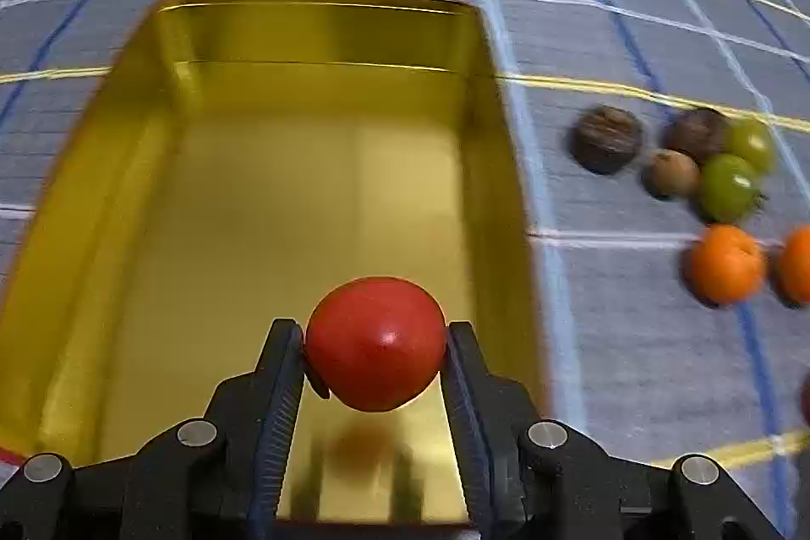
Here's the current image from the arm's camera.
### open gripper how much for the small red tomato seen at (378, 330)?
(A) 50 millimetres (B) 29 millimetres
B

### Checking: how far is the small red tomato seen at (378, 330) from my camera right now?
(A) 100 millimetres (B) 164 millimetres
A

